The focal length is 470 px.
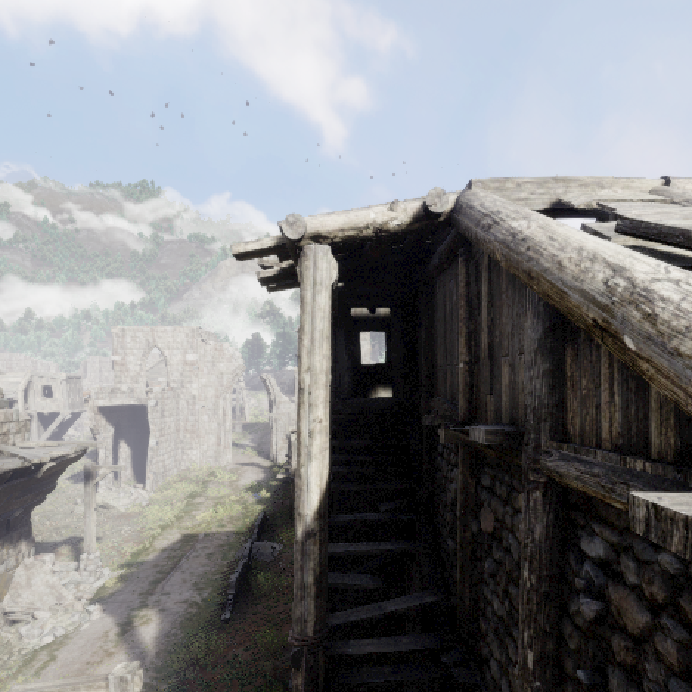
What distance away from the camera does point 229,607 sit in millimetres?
16099

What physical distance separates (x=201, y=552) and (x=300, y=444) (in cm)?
1805

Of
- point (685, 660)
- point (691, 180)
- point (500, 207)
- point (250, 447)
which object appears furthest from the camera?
point (250, 447)

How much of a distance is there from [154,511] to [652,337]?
92.7 feet

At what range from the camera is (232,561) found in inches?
799

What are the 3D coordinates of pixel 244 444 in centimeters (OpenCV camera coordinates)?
(-892, 892, 4218)

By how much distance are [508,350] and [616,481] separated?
2321mm

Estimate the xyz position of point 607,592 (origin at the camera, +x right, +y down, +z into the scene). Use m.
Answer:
(1.62, 1.52, 2.66)

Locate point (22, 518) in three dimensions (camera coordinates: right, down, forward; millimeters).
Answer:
(-11100, 6038, 16807)

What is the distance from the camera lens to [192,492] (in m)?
30.3

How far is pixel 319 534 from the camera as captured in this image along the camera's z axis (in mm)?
5895

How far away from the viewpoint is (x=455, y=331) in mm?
6870

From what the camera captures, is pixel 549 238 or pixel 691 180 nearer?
pixel 549 238

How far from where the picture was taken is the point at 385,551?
7621 mm

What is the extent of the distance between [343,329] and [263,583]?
11832 mm

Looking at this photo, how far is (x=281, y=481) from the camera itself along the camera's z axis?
1254 inches

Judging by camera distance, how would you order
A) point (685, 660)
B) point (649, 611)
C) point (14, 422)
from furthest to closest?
1. point (14, 422)
2. point (649, 611)
3. point (685, 660)

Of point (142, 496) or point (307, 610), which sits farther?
point (142, 496)

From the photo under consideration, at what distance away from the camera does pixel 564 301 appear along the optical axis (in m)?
3.21

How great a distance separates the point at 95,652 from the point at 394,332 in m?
13.3

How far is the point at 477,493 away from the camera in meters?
5.58

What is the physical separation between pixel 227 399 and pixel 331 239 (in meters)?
32.0
